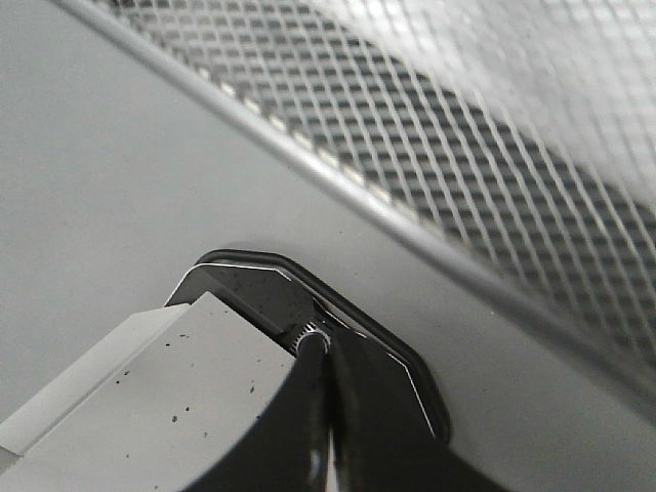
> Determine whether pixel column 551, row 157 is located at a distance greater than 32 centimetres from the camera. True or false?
false
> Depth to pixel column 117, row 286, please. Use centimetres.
108.1
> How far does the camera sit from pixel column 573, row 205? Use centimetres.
20.8
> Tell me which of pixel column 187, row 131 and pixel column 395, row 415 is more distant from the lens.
pixel column 187, row 131
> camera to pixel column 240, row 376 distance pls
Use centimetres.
67.9
